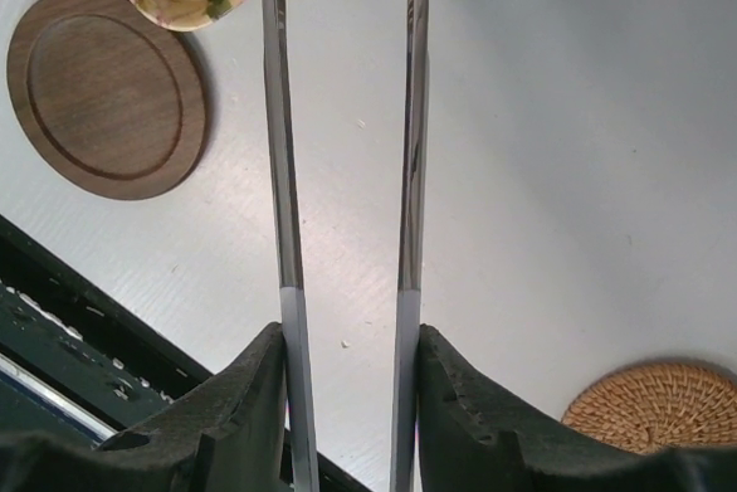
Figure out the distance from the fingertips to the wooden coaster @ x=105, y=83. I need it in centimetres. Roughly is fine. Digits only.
17
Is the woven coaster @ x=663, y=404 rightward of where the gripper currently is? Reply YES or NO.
YES
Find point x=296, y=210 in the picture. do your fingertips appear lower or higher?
lower
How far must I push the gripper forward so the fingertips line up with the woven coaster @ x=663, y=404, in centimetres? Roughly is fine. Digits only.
4
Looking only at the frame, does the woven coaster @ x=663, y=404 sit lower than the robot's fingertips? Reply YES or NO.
YES
